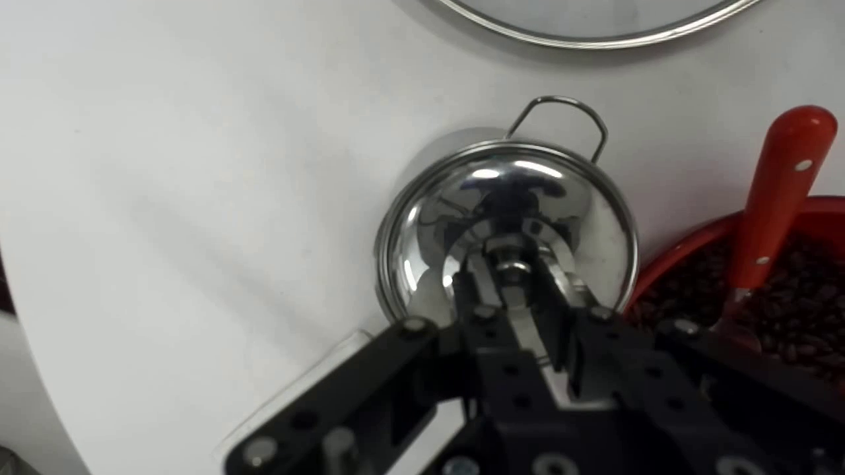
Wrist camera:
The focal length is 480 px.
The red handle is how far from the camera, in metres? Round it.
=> As far as I can tell, the red handle is 0.14 meters from the camera.
